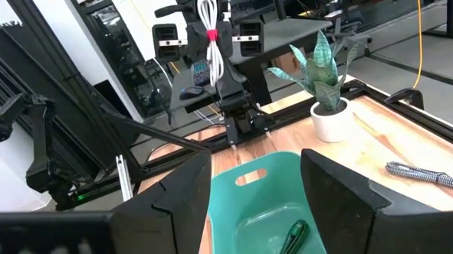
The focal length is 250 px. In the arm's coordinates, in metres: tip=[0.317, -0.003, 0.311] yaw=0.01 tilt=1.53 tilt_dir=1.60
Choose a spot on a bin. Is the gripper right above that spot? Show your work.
Bin: at (253, 207)
Where the gripper would land: below the image
Gap right in the image ≈ -0.076 m
Gap up in the image ≈ 0.276 m
Image right, in the arm's axes = (cos(yaw), sin(yaw)) = (cos(0.01), sin(0.01)) = (1.000, 0.010)
Image up, in the arm's axes = (-sin(yaw), cos(yaw)) = (-0.010, 1.000)
Move = gap right × image right + gap up × image up = -0.076 × (1.000, 0.010) + 0.276 × (-0.010, 1.000) = (-0.079, 0.275) m
New position = tip + move = (0.317, -0.003) + (-0.079, 0.275) = (0.238, 0.272) m
Length of the move = √((-0.079)² + 0.275²) = 0.286 m
Lined up (within 0.02 m)? 0.286 ≥ 0.02, so no
